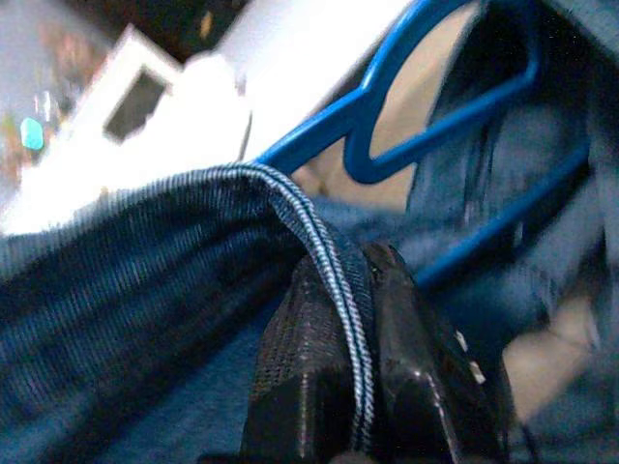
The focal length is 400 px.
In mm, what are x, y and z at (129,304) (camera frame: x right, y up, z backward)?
(-39, -15, -84)

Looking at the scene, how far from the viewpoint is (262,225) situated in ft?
0.29

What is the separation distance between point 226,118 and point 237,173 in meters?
0.30

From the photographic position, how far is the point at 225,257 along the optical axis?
0.09m

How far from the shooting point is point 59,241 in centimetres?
7.4

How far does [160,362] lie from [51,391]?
0.02m

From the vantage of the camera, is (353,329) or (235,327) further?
(235,327)

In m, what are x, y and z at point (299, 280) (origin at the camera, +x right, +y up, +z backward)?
(-0.002, -0.008, -0.071)

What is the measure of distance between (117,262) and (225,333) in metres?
0.03

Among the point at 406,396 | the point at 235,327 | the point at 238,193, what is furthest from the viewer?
the point at 235,327

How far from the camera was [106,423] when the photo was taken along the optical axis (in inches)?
3.47

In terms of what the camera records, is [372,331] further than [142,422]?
No

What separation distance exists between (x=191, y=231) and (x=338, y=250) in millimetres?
33

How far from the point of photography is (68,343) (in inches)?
3.17

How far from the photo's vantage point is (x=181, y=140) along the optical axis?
36.2cm

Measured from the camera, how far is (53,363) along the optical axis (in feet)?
0.26

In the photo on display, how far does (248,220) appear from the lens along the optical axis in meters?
0.09
